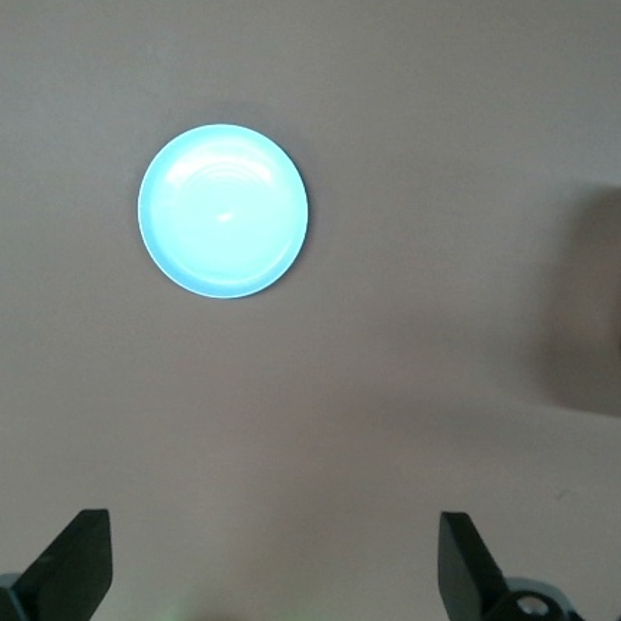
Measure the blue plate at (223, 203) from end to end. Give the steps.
Real size ≈ 18.4 cm
Endpoints: (222, 125), (222, 296)
Size in the image = 296 - 125 = 171 px
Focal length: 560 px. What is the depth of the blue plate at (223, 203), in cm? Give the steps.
Depth = focal length × real size / size in the image = 560 × 18.4 / 171 = 60.3 cm
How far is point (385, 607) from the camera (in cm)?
71.4
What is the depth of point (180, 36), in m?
0.59
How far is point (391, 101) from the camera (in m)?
0.60
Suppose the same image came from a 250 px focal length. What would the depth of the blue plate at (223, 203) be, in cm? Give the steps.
Depth = focal length × real size / size in the image = 250 × 18.4 / 171 = 26.9 cm
